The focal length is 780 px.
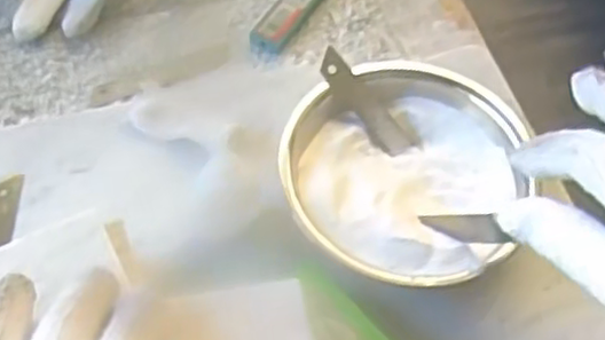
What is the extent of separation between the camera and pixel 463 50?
56.7 centimetres

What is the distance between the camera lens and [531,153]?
1.264 feet

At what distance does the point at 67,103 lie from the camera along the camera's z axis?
0.53 meters

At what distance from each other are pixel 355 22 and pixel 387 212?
0.609 feet

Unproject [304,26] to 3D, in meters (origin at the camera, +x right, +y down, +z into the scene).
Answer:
(0.001, -0.105, 0.575)

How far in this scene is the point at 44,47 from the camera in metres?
0.56

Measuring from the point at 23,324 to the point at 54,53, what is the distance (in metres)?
0.28

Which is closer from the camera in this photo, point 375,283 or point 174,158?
point 375,283

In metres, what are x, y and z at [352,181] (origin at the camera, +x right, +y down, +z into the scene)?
(0.030, 0.007, 0.467)

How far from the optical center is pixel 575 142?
14.08 inches

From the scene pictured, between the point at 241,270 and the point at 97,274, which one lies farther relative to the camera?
the point at 241,270

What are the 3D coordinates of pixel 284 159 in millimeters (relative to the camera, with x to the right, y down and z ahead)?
(-10, -6, 454)

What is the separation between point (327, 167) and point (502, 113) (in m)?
0.12

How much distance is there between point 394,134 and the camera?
0.50 metres

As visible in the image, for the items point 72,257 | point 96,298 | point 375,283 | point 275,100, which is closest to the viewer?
point 96,298

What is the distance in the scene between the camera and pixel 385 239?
440 mm

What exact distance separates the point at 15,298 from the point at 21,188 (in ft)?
0.55

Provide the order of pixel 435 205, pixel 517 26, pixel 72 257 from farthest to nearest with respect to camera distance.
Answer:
1. pixel 517 26
2. pixel 435 205
3. pixel 72 257

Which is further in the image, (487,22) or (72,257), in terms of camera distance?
(487,22)

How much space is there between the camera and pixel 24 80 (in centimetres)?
54.2

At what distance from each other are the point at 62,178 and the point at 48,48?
0.378 feet

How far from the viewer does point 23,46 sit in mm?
556

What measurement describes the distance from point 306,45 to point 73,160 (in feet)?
0.60
